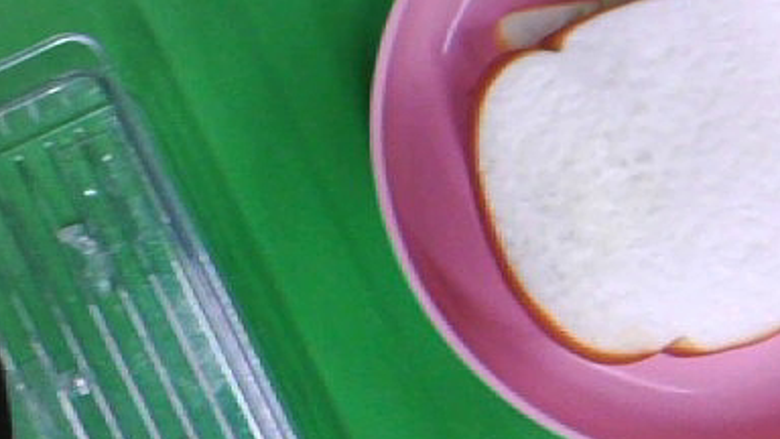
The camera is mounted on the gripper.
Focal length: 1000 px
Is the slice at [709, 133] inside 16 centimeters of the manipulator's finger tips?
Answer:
no
